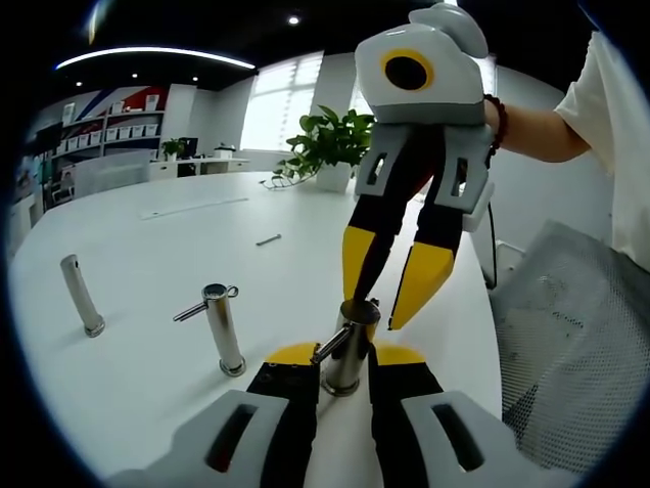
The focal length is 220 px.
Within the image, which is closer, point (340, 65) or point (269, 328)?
point (269, 328)

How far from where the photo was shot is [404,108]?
10.0 cm

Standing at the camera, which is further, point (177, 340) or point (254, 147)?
point (254, 147)

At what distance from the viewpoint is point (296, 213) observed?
48.0 cm

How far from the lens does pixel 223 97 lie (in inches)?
149.83

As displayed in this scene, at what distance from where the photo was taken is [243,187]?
70.0cm

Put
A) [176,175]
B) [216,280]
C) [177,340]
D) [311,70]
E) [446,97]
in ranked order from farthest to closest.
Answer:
[311,70]
[176,175]
[216,280]
[177,340]
[446,97]

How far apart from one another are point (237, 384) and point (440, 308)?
0.214 meters

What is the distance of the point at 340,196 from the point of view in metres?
0.787

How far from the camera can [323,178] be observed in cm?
81.7

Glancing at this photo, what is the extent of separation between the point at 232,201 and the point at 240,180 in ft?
1.321

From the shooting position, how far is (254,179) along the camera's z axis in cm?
91.2

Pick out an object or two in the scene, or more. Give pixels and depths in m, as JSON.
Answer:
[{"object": "upright metal pin", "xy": [352, 341], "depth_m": 0.095}, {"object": "loose cotter pin", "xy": [268, 240], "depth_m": 0.310}]

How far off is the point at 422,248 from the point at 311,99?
10.811 feet

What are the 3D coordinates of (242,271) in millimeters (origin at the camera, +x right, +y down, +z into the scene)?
(-92, 30, 226)

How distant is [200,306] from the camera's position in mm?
87

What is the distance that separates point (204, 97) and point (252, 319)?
5.859m

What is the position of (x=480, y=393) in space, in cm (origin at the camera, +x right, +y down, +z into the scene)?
(11.7, 11.5, 10.3)
